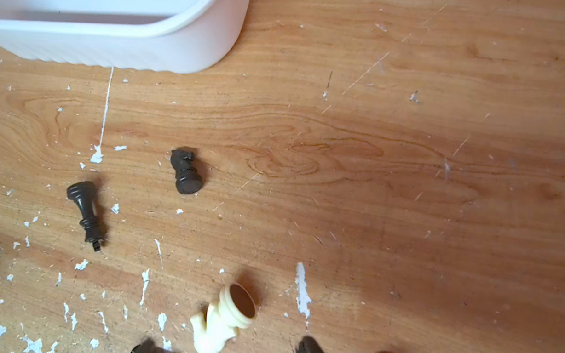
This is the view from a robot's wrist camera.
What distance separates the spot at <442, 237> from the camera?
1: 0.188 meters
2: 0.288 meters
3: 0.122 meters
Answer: 1
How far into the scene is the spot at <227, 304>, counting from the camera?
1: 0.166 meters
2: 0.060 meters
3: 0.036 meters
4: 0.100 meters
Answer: 1
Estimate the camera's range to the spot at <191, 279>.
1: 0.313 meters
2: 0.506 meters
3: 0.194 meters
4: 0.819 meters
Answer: 3
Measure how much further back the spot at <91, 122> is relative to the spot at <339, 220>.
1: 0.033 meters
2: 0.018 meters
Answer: 1
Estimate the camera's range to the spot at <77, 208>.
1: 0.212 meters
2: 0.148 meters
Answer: 1
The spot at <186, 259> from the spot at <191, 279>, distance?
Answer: 0.013 meters.
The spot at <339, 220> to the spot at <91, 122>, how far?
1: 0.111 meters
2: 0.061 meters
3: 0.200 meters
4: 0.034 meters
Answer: 3
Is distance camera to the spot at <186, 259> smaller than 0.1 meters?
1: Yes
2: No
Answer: 2
